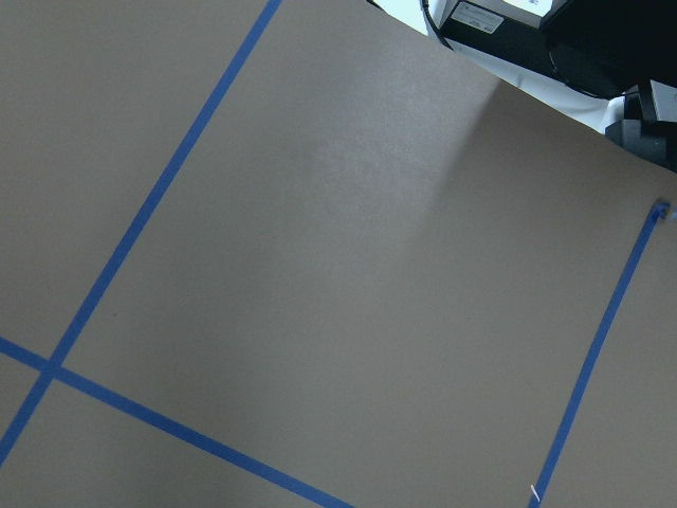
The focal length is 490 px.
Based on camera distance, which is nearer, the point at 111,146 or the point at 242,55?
the point at 111,146

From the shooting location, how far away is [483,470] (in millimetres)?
410

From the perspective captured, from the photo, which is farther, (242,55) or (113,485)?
(242,55)

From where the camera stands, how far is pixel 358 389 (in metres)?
0.40

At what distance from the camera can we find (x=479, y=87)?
455 mm

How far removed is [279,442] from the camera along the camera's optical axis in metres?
0.39

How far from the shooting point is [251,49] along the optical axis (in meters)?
0.43

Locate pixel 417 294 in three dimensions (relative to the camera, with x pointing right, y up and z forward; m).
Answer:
(0.067, -0.036, 0.421)

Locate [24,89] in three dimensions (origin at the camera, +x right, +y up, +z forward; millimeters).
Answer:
(-255, 132, 395)

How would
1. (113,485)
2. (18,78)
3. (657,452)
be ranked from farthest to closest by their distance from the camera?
(657,452) → (18,78) → (113,485)

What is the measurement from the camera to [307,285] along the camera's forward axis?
1.339 feet

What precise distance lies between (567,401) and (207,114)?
15.68 inches

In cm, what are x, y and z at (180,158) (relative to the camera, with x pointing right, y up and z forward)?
(-13.2, 7.8, 40.6)

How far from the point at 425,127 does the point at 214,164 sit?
19.0cm

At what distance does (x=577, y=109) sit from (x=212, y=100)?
427 millimetres

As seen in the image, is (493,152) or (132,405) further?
(493,152)

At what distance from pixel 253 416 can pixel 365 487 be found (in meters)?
0.11

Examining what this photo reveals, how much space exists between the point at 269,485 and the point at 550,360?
0.856 ft

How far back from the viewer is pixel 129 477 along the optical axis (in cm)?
36.9

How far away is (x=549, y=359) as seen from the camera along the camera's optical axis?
43.1cm

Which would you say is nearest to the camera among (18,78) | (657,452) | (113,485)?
(113,485)

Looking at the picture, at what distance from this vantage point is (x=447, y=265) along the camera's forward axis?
16.87 inches

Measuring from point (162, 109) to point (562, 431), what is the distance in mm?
439
